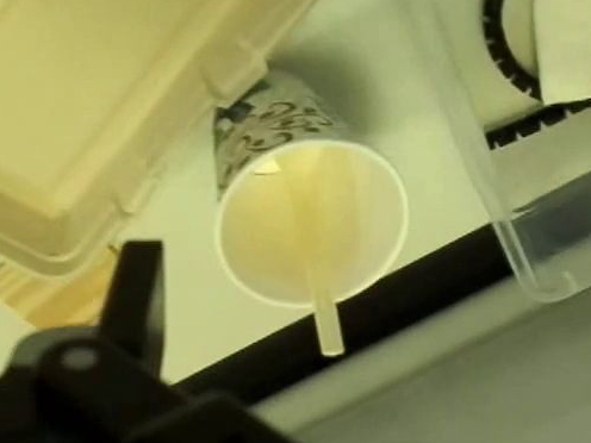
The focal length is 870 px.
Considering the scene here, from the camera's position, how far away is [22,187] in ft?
1.555

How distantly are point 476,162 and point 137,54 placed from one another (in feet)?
0.698

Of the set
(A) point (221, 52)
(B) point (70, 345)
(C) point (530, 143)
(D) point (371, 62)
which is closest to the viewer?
(B) point (70, 345)

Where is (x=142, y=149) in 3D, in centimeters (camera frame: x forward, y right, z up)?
(46.1, -8.2, 3.9)

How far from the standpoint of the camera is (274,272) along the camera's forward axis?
16.29 inches

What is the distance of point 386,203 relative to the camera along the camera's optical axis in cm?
40.0

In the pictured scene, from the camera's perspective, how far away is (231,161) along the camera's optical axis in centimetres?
39.9

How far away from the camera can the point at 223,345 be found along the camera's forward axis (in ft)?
1.859

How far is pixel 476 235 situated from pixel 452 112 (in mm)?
97

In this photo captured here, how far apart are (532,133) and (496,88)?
0.042 metres

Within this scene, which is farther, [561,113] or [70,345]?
[561,113]

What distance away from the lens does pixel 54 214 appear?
1.588 ft

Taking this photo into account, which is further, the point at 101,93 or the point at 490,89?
the point at 490,89

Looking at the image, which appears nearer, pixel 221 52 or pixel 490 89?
pixel 221 52

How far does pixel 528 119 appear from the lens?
0.514m

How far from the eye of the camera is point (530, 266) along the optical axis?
1.913ft

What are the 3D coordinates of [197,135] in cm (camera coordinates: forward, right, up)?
(47.8, -5.5, 4.8)

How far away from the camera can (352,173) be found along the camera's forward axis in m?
0.414

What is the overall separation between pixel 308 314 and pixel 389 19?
20.3 cm

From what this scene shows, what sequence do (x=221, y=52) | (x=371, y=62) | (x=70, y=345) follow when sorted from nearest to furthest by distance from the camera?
(x=70, y=345) < (x=221, y=52) < (x=371, y=62)

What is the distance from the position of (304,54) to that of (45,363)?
376 millimetres

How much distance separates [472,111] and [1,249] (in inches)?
10.80

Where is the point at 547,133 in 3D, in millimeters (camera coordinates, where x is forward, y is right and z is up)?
(529, 148, 52)
